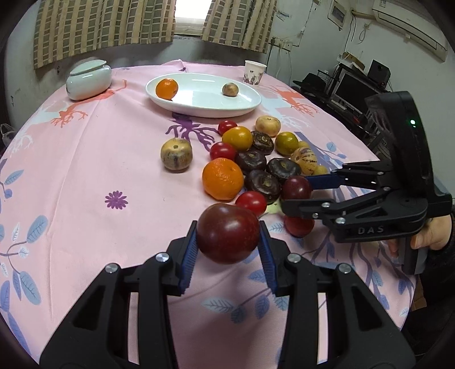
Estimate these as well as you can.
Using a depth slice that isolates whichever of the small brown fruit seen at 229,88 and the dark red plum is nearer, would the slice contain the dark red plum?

Yes

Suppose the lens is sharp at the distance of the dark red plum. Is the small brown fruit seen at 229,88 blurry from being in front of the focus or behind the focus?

Behind the focus

